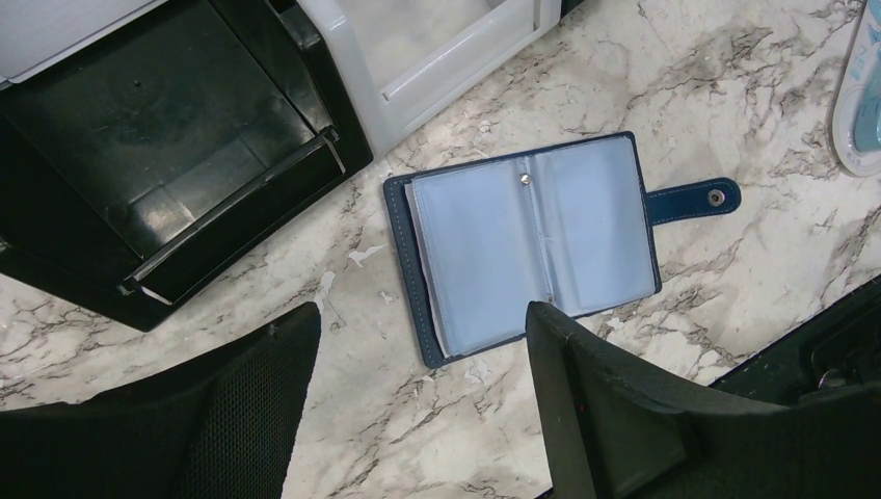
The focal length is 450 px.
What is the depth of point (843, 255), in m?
0.34
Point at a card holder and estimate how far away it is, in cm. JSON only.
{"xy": [536, 218], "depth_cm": 25.6}
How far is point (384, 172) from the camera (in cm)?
23.6
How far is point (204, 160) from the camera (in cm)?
21.0
